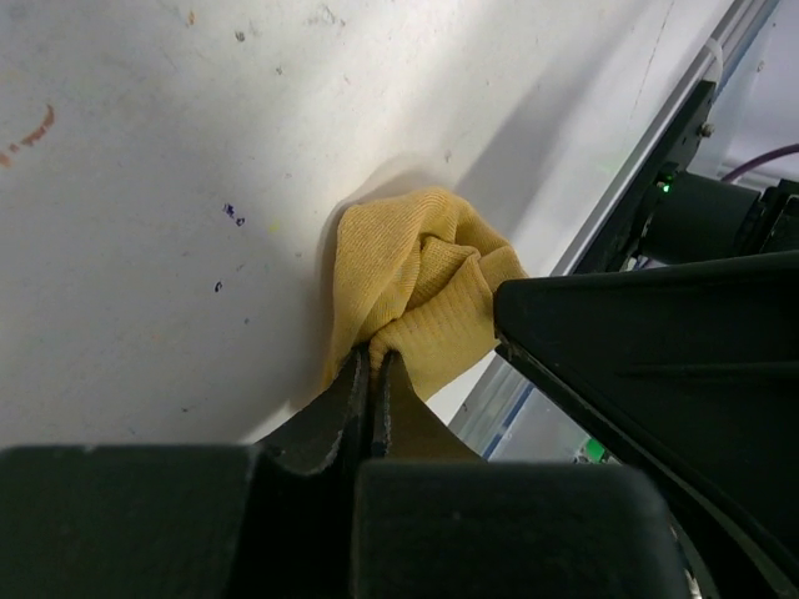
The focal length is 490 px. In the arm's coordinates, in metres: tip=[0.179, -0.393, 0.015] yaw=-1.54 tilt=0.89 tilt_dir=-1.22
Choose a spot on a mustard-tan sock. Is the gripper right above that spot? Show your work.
Mustard-tan sock: pixel (418, 287)
Spot straight below the gripper: (378, 360)
Error right in the picture ≈ 0.011 m
Error up in the picture ≈ 0.024 m
Picture right, in the arm's axes = (cos(yaw), sin(yaw)) = (cos(-1.54), sin(-1.54)) = (0.031, -1.000)
Picture up, in the arm's axes = (-sin(yaw), cos(yaw)) = (1.000, 0.031)
Move = error right * picture right + error up * picture up = 0.011 * (0.031, -1.000) + 0.024 * (1.000, 0.031) = (0.024, -0.010) m
New position = tip + move = (0.179, -0.393) + (0.024, -0.010) = (0.203, -0.403) m
Distance to move = sqrt(0.024^2 + (-0.010)^2) = 0.026 m
Lined up (within 0.02 m)? 0.026 >= 0.02, so no
